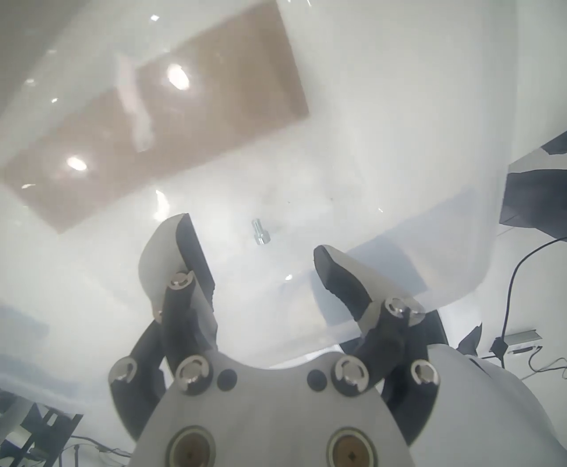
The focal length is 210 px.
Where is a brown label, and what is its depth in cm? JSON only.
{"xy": [155, 115], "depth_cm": 14.8}
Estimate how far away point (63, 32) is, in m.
0.125
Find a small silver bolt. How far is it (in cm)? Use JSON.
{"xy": [260, 231], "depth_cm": 18.3}
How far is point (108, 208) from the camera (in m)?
0.178
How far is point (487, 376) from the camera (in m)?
0.220
